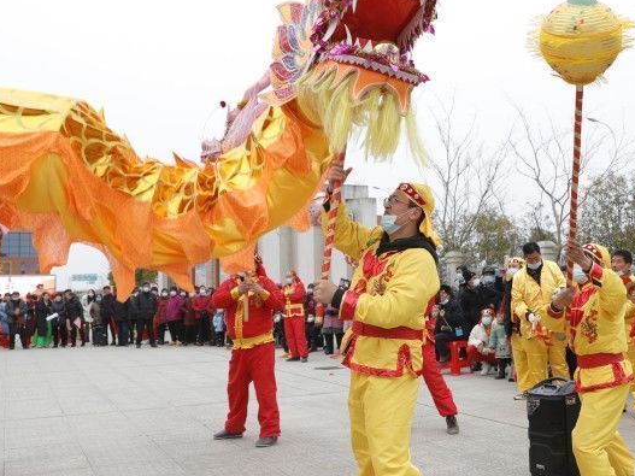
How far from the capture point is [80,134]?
396 cm

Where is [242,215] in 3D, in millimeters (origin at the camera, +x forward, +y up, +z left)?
(3902, 116, 368)

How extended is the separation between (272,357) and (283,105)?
3.39m

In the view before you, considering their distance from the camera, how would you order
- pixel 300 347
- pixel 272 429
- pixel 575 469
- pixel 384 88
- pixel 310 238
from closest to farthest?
pixel 384 88, pixel 575 469, pixel 272 429, pixel 300 347, pixel 310 238

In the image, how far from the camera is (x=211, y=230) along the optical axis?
3.94 metres

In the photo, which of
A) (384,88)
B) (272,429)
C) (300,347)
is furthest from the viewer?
(300,347)

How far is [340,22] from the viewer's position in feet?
12.3

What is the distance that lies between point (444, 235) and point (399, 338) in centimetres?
1606

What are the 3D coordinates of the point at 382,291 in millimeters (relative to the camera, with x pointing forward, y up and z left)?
(3790, -261, -322)

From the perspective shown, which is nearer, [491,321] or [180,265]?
[180,265]

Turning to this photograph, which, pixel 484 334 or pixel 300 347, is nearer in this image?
pixel 484 334

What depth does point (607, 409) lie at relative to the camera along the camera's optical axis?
417 centimetres

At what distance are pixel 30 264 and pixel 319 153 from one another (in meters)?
37.1

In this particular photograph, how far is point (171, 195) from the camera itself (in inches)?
162

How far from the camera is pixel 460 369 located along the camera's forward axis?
11817 millimetres

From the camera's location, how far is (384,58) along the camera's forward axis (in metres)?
3.69

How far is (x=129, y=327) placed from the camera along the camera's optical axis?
68.2 feet

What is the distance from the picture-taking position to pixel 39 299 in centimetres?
2112

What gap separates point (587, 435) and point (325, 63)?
244 centimetres

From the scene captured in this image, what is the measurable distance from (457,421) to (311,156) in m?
4.05

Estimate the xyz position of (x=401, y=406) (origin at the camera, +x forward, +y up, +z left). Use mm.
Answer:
(3597, -786, -395)

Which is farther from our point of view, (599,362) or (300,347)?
(300,347)

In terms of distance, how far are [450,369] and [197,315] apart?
9.51 metres
